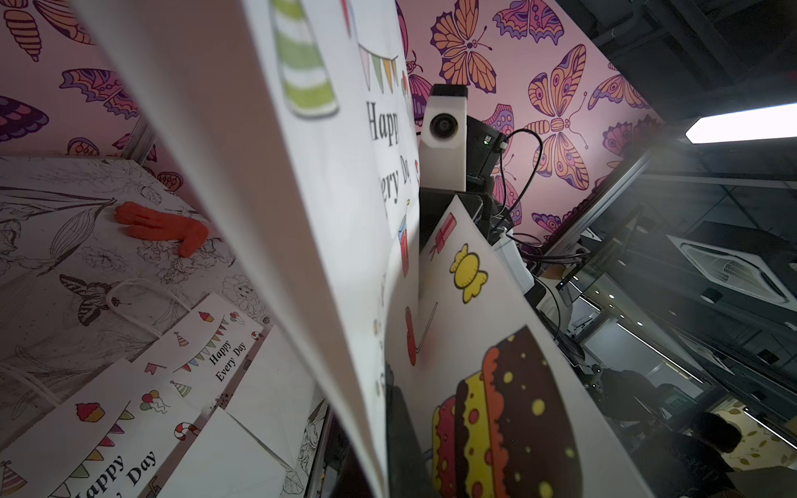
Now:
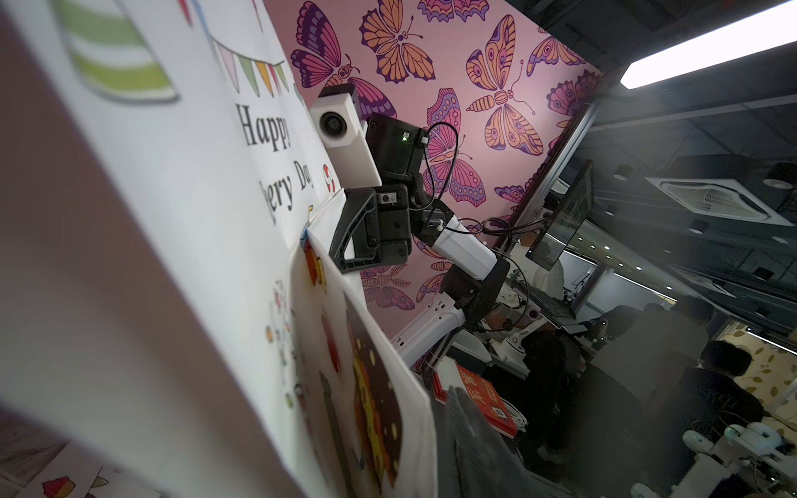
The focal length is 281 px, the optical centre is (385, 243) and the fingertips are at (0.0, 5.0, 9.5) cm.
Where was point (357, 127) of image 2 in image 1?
[464, 131]
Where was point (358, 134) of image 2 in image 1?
[463, 138]
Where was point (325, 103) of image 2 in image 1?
[441, 103]
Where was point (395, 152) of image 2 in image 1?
[473, 155]
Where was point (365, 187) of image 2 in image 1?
[447, 189]
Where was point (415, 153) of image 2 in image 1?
[490, 157]
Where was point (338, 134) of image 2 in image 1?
[445, 135]
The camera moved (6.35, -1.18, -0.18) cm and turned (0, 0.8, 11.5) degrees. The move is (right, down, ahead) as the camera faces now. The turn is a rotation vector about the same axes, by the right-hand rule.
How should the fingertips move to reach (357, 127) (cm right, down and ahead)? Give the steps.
Match in image 1: (464, 131)
Lens distortion: small
Without the rotation = (464, 131) rotated by (0, -0.8, -11.5) degrees = (436, 118)
Parallax in x = 436 - 357 = 79 px
Pixels from centre = 436 - 385 = 51 px
Depth = (focal length * move right - pixels from centre * move ahead) / parallax = (281 * 6.35 - 51 * (-0.18)) / 79 = (1784.35 - (-9.18)) / 79 = 1793.53 / 79 = 22.7 cm
Right of the camera ≈ -2.3 cm
Down from the camera ≈ -8.8 cm
Offset = (right, down, depth) - fingertips = (-2.3, -8.8, 22.7) - (0.0, 5.0, 9.5) = (-2.3, -13.8, 13.2) cm
Would the fingertips close on that exact spot? no
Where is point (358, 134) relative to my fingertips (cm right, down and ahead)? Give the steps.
Match in image 1: (463, 138)
Lens distortion: small
Without the rotation = (463, 138) rotated by (0, -0.8, -11.5) degrees = (436, 125)
Parallax in x = 436 - 358 = 78 px
Pixels from centre = 436 - 385 = 51 px
Depth = (focal length * move right - pixels from centre * move ahead) / parallax = (281 * 6.35 - 51 * (-0.18)) / 78 = (1784.35 - (-9.18)) / 78 = 1793.53 / 78 = 23.0 cm
Right of the camera ≈ -2.2 cm
Down from the camera ≈ -8.4 cm
Offset = (right, down, depth) - fingertips = (-2.2, -8.4, 23.0) - (0.0, 5.0, 9.5) = (-2.2, -13.4, 13.5) cm
Would the fingertips close on that exact spot? no
